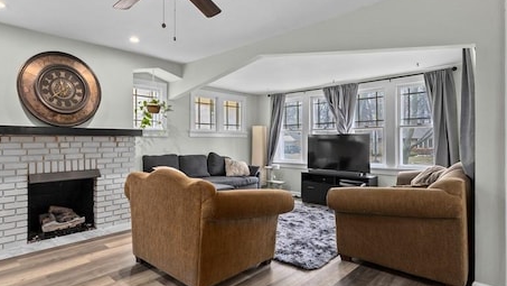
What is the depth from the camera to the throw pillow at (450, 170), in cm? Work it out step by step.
Edge pixels: (438, 176), (465, 174)
Actual size parallel to the image plane ≈ 25.5 cm
Apparent size = √((465 − 438)² + (176 − 174)²) = 27 px
Focal length ≈ 290 px
Distance from the camera = focal length × actual size / apparent size = 290 × 25.5 / 27 = 273.9 cm
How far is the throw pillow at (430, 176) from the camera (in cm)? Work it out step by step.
Edge pixels: (410, 186), (446, 167)
Actual size parallel to the image plane ≈ 42.5 cm
Apparent size = √((446 − 410)² + (186 − 167)²) = 41 px
Distance from the camera = focal length × actual size / apparent size = 290 × 42.5 / 41 = 300.6 cm
